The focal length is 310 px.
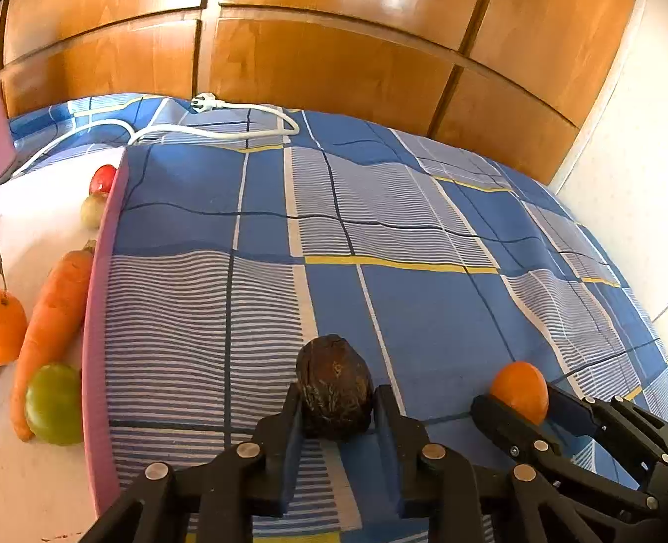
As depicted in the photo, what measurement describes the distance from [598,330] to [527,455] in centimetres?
23.1

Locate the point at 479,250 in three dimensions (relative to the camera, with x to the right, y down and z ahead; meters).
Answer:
(0.129, -0.022, 0.248)

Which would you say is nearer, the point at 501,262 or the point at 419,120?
the point at 501,262

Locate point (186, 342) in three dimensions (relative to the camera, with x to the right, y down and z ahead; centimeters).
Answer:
(-7.0, 3.2, 12.8)

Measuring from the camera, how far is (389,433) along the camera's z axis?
0.08m

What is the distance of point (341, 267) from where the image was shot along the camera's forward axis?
0.623 ft

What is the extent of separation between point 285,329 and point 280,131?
8.86 inches

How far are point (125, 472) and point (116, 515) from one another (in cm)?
5.2

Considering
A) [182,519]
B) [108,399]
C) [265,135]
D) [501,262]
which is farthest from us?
[265,135]

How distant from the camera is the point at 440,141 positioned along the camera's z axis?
49.0 centimetres

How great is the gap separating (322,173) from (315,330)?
0.17 metres

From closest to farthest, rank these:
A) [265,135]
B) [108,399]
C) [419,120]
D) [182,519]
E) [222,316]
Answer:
[182,519], [108,399], [222,316], [265,135], [419,120]

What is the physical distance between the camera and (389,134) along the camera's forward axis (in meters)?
0.40

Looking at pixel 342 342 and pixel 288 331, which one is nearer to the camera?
pixel 342 342

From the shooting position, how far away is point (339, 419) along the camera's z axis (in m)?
0.10

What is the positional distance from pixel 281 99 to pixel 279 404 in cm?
42.1

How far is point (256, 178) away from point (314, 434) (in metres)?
0.21

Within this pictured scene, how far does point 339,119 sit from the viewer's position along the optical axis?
1.286 feet

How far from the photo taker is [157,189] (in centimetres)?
20.8

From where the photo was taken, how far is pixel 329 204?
242mm

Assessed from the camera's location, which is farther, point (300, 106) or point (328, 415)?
point (300, 106)

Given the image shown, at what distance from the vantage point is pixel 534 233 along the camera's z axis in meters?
0.30

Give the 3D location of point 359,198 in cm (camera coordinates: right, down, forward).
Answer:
(2.2, -6.3, 25.7)
